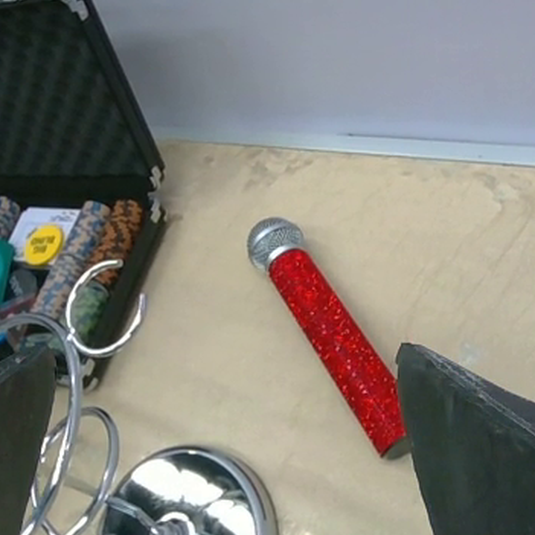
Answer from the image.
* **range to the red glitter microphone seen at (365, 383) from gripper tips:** 0.301 m
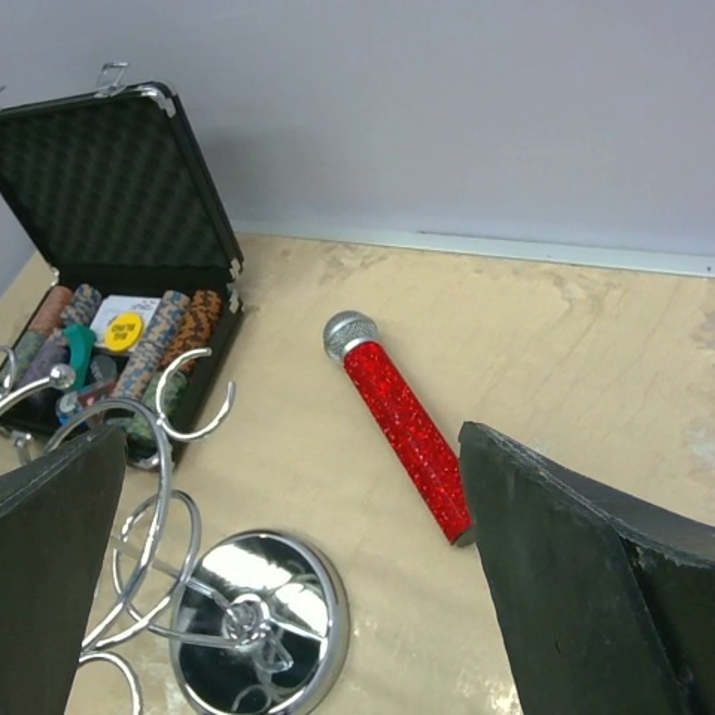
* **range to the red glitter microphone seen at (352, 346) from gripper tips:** 0.370 m
